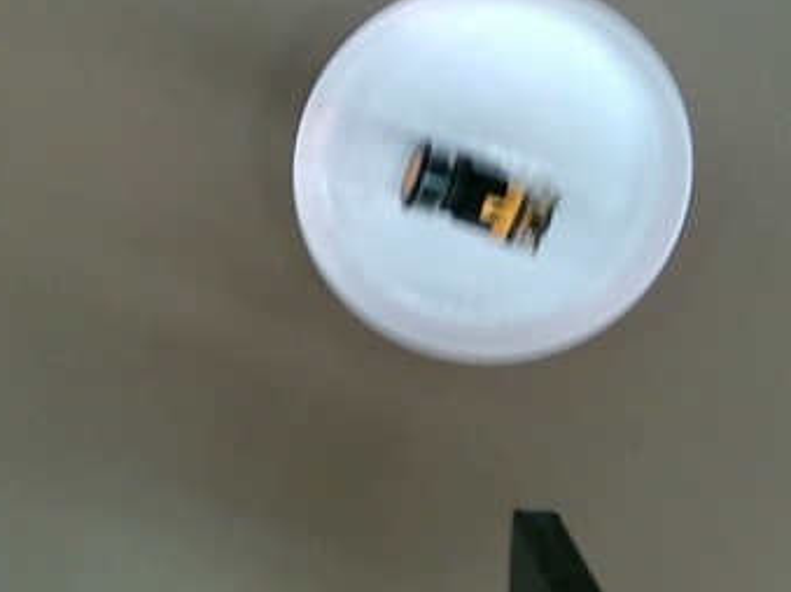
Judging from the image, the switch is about 7 cm long.
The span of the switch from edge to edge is 3 cm.
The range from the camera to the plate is 42 cm.
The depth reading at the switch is 41 cm.
